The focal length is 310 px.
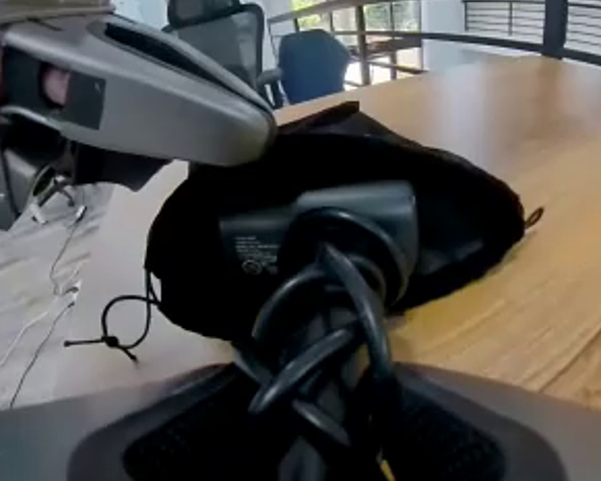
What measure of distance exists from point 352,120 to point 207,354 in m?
0.324

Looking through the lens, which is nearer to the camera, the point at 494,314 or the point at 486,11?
the point at 494,314

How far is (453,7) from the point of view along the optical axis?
521.3cm

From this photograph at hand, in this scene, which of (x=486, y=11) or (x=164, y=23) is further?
(x=486, y=11)

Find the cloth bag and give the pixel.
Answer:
[467, 201]

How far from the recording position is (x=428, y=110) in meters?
0.399

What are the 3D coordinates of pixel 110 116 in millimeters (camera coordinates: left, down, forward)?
(65, -40, 92)

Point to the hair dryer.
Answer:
(335,232)

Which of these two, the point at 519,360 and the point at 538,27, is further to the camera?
the point at 538,27

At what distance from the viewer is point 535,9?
3.878 metres

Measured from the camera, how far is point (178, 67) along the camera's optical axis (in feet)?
0.408

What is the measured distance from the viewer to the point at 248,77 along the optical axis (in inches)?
51.27

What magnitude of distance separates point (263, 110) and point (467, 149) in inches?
10.39

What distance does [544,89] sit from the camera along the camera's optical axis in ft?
1.319

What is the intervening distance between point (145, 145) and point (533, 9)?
23.307 ft

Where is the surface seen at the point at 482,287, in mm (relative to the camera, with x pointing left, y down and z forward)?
(-107, 30, 167)

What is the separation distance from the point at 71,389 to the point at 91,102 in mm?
177

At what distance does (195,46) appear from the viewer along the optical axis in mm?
1256

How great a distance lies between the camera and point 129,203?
0.351 meters
